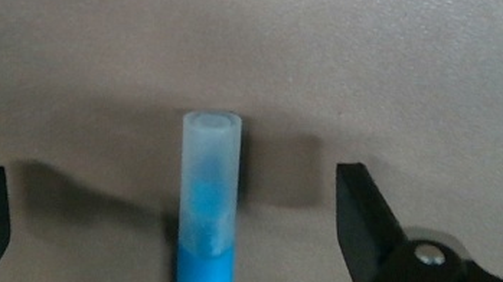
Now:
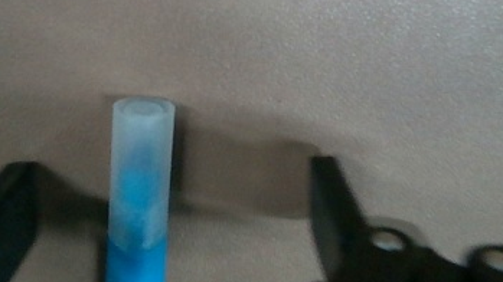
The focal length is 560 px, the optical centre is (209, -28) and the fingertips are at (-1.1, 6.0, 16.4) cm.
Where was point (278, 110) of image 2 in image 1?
[337, 120]
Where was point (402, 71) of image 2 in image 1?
[459, 83]
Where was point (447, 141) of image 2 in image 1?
out of view
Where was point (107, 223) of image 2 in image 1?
[178, 229]
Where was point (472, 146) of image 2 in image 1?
out of view
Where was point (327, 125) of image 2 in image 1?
[387, 136]
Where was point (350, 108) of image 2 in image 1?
[409, 120]
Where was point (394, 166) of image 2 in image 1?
[452, 176]
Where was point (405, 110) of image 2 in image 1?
[463, 121]
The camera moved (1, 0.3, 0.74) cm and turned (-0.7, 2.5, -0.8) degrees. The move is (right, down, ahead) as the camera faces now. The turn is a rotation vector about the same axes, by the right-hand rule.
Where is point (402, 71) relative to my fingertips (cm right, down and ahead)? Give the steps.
Match in image 1: (459, 83)
Lens distortion: small
Without the rotation = (459, 83) rotated by (0.7, -2.5, 0.8) degrees = (428, 77)
Disparity in x = 428 - 402 = 26 px
Pixels from centre = 428 - 209 = 219 px
Depth = (focal length · move right - pixels from centre · move ahead) / disparity = (560 · 1 - 219 · 0.74) / 26 = (560 - 162.06) / 26 = 397.94 / 26 = 15.3 cm
Right of the camera = (x - centre x) · depth / focal length = (402 - 209) · 15.3 / 560 = 5.3 cm
Down from the camera = (y - centre y) · depth / focal length = (71 - (-28)) · 15.3 / 560 = 2.7 cm
Offset = (right, down, depth) - fingertips = (5.3, 2.7, 15.3) - (-1.1, 6.0, 16.4) = (6.4, -3.3, -1.1) cm
Between the fingers? no
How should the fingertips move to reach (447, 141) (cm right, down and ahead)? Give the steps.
Match in image 1: out of view, so can't triangulate
Depth ≈ 14.9 cm
Right of the camera = (x - centre x) · depth / focal length = (447 - 209) · 14.9 / 560 = 6.3 cm
Down from the camera = (y - centre y) · depth / focal length = (141 - (-28)) · 14.9 / 560 = 4.5 cm
Offset = (right, down, depth) - fingertips = (6.3, 4.5, 14.9) - (-1.1, 6.0, 16.4) = (7.4, -1.5, -1.5) cm
Between the fingers? no
